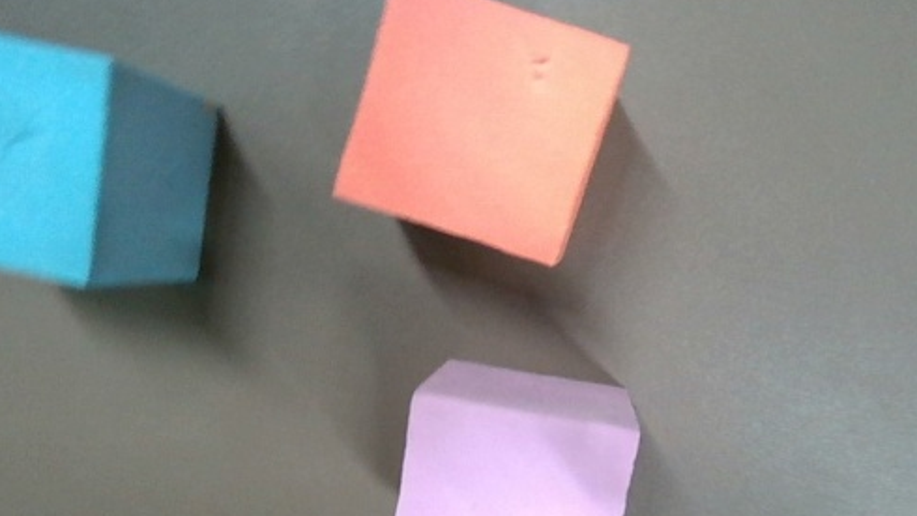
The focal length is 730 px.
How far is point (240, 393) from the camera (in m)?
0.26
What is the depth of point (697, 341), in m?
0.25
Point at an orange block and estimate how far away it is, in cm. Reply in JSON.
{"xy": [480, 114], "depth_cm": 18.6}
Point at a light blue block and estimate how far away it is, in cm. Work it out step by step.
Location: (66, 157)
Edges: (45, 279), (95, 52)
Span in the image = √((95 − 45)² + (279 − 52)²) = 232 px
Physical span ≈ 6.3 cm
Depth = focal length × physical span ÷ span in the image = 730 × 6.3 ÷ 232 = 19.8 cm
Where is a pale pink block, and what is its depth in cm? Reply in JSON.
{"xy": [515, 494], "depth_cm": 19.9}
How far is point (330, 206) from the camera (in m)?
0.25
